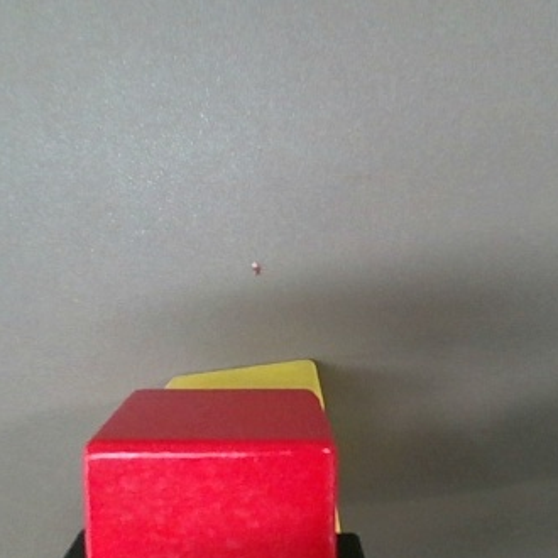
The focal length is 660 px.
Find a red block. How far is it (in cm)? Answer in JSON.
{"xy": [210, 484], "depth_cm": 12.8}
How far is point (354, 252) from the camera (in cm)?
21.6
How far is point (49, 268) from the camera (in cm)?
22.1
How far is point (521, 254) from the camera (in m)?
0.214
